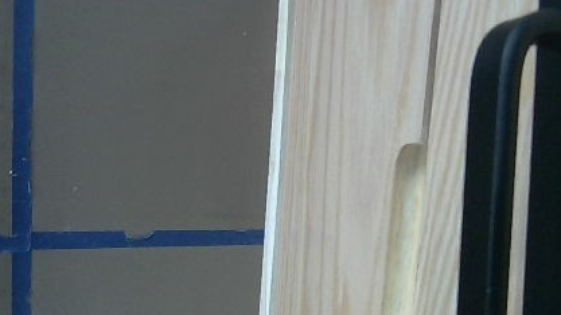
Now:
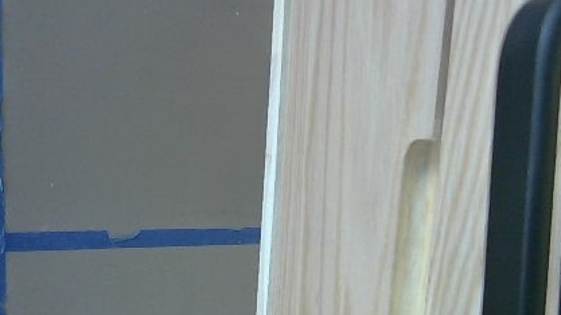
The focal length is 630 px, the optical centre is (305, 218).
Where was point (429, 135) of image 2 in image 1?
[418, 139]
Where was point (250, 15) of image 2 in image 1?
[256, 35]
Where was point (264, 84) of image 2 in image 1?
[268, 98]
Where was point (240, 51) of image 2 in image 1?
[246, 68]
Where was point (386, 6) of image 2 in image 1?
[380, 28]
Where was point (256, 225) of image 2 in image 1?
[260, 226]
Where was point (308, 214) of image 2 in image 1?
[309, 215]
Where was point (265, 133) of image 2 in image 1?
[269, 143]
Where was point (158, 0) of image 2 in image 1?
[173, 22]
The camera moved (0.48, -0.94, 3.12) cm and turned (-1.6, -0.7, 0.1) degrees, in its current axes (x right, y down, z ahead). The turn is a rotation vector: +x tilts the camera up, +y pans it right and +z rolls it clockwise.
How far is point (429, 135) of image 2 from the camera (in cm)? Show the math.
Same point in image 1: (418, 139)
Lens distortion: small
Corrected for the turn = (418, 139) rotated by (1.6, 0.7, -0.1) degrees = (426, 121)
Parallax in y = 121 - 135 = -14 px
Pixels from centre = 121 - 218 = -97 px
Depth = (focal length * move down - pixels from centre * move ahead) / parallax = (630 * (-0.94) - (-97) * 3.12) / (-14) = (-592.2 - (-302.64)) / (-14) = -289.56 / (-14) = 20.7 cm
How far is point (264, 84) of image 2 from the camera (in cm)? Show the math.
Same point in image 1: (268, 98)
Lens distortion: small
Corrected for the turn = (268, 98) rotated by (1.6, 0.7, -0.1) degrees = (275, 80)
Parallax in x = 275 - 264 = 11 px
Pixels from centre = 275 - 305 = -30 px
Depth = (focal length * move right - pixels from centre * move ahead) / parallax = (630 * 0.48 - (-30) * 3.12) / 11 = (302.4 - (-93.6)) / 11 = 396 / 11 = 36.0 cm
